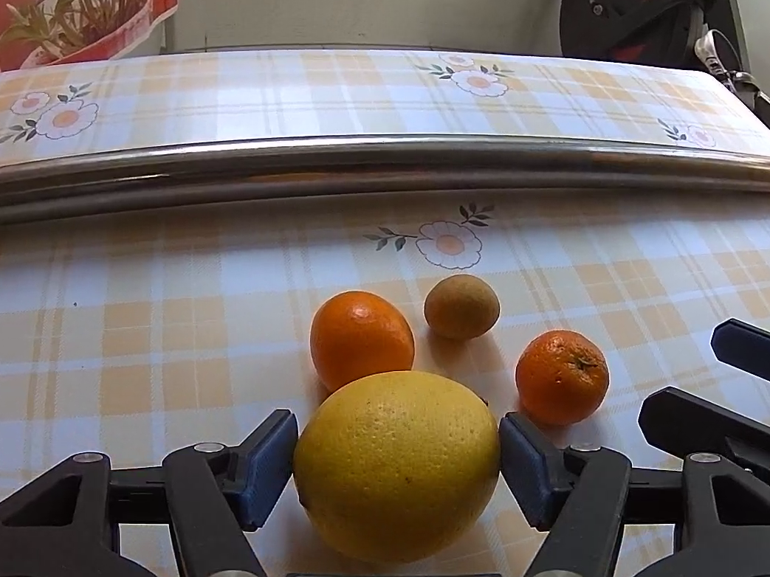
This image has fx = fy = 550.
What's the grasp width for the kiwi? Round it.

Around 1 inch

how far apart the long metal pole at 91,184 and the kiwi at 461,310
Round it.

Around 6 inches

